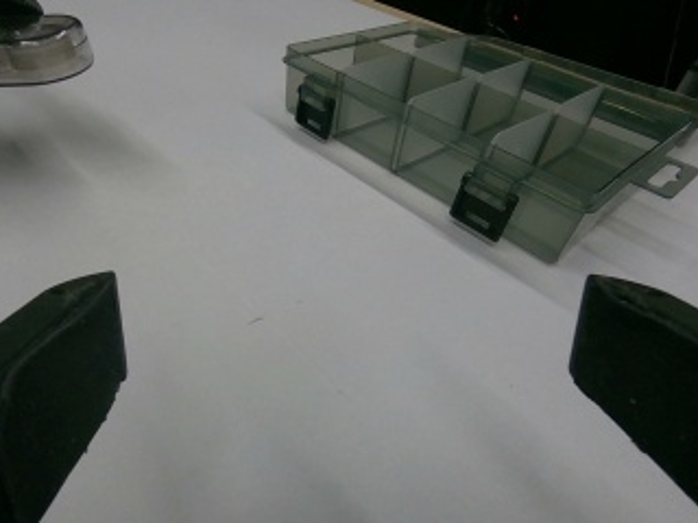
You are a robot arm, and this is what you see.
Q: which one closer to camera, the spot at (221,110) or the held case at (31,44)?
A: the held case at (31,44)
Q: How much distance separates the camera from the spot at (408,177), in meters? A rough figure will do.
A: around 0.26 meters
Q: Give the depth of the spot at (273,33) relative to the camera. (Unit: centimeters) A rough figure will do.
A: around 42 centimeters
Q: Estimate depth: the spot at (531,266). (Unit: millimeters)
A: around 222 millimeters
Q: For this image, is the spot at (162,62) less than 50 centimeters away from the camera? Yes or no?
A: yes
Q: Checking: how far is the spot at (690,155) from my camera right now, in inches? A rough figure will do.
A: around 13 inches
